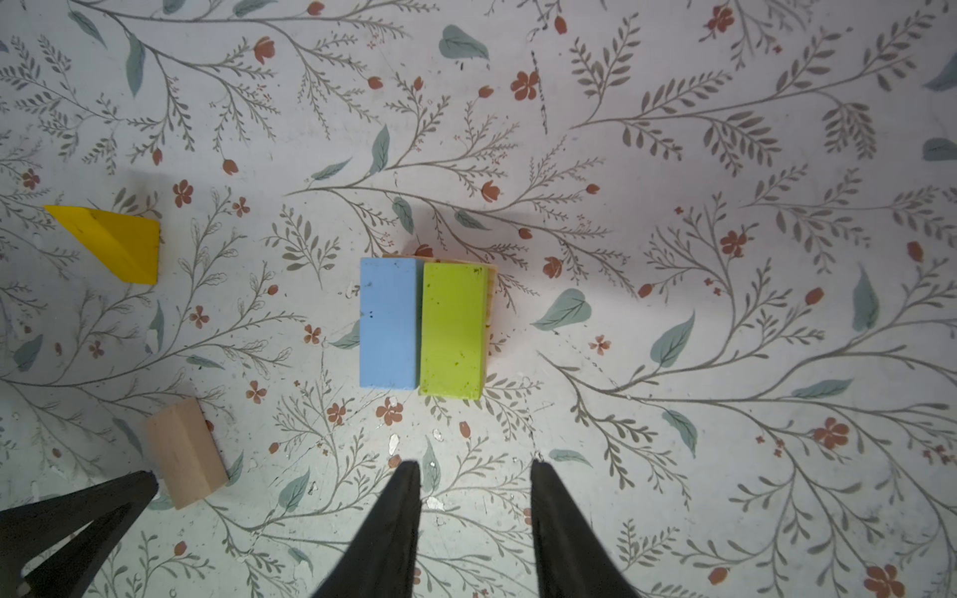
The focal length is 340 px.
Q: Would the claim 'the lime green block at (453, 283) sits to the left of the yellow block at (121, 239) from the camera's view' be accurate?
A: no
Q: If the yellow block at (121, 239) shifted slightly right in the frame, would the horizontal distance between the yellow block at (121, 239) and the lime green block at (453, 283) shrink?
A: yes
